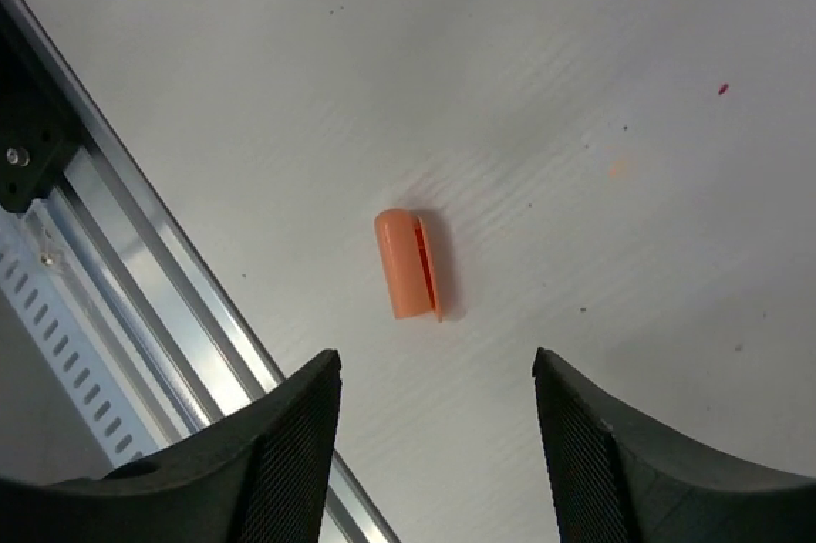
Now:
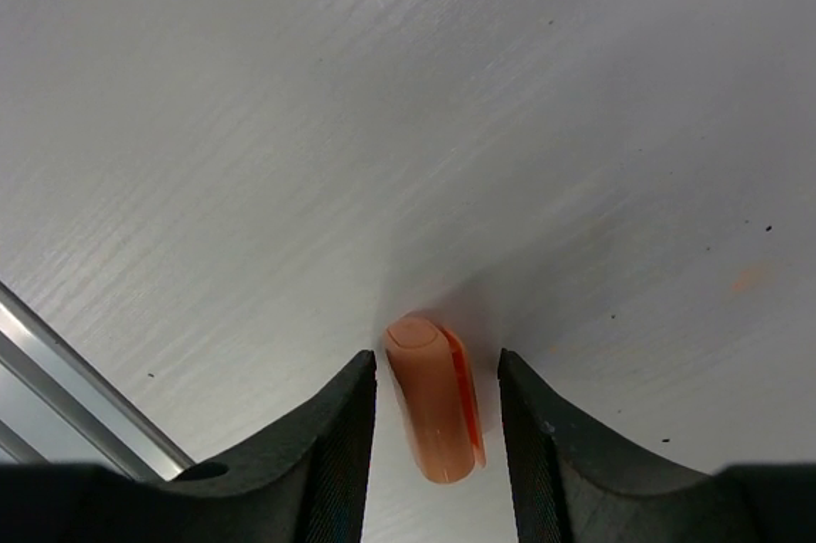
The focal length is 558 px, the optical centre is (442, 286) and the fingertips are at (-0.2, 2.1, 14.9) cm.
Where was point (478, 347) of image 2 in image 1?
[434, 224]
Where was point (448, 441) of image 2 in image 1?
[407, 289]
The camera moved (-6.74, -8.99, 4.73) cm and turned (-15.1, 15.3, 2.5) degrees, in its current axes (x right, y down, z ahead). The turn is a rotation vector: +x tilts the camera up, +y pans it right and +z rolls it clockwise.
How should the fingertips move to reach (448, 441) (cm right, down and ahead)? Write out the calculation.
In image 1: (407, 289)
Lens distortion: small
With the camera's turn undone = (407, 289) rotated by (15.1, -15.3, -2.5) degrees = (243, 139)
Shift in y = 139 - 441 = -302 px
Pixels from centre = 139 - 286 = -147 px
Depth = (focal length * move down - pixels from centre * move ahead) / shift = (558 * (-8.99) - (-147) * 4.73) / (-302) = (-5016.42 - (-695.31)) / (-302) = -4321.11 / (-302) = 14.3 cm
Right of the camera = (x - centre x) * depth / focal length = (448 - 442) * 14.3 / 558 = 0.2 cm
Down from the camera = (y - centre y) * depth / focal length = (441 - 286) * 14.3 / 558 = 4.0 cm
From the fingertips = (right, down, depth) - fingertips = (0.2, 4.0, 14.3) - (-0.2, 2.1, 14.9) = (0.4, 1.9, -0.6) cm
Is that point where the fingertips would close? yes
